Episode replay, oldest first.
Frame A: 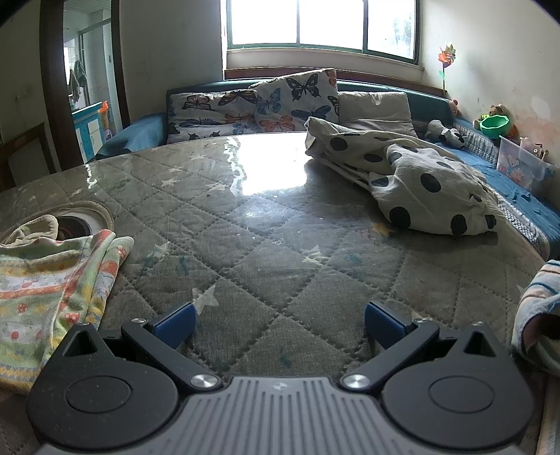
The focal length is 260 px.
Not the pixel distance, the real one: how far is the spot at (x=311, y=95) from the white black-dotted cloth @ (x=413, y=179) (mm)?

1585

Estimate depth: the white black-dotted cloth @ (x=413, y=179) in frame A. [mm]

227

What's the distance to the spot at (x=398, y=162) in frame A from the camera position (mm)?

245

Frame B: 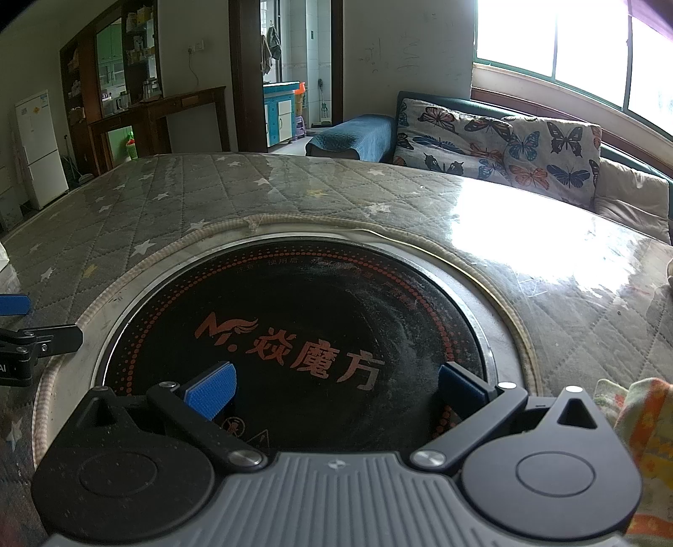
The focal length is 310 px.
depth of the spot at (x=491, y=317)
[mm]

190

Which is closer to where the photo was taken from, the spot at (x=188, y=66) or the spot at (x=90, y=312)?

spot at (x=90, y=312)

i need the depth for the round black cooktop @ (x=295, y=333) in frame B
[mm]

182

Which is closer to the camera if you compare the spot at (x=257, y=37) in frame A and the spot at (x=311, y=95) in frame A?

spot at (x=311, y=95) in frame A

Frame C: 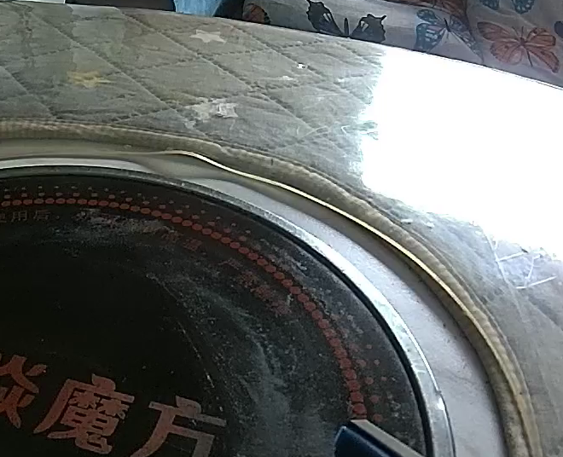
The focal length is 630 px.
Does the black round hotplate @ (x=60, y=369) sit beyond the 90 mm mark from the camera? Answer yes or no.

Yes.

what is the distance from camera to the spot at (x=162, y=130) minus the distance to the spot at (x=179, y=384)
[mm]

115

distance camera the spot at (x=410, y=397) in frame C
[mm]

181

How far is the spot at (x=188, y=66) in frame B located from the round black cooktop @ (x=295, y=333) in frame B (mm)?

2771

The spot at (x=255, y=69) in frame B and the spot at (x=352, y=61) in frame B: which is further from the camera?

spot at (x=255, y=69) in frame B

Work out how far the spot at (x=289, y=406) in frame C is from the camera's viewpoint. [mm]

171

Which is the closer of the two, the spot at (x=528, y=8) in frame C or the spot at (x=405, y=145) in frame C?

spot at (x=405, y=145) in frame C

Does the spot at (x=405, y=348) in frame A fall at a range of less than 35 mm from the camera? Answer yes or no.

No.

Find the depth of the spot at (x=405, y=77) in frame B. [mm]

1497

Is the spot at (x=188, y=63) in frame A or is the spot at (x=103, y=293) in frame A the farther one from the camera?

spot at (x=188, y=63) in frame A

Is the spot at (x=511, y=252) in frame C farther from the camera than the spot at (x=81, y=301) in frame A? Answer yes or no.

Yes.

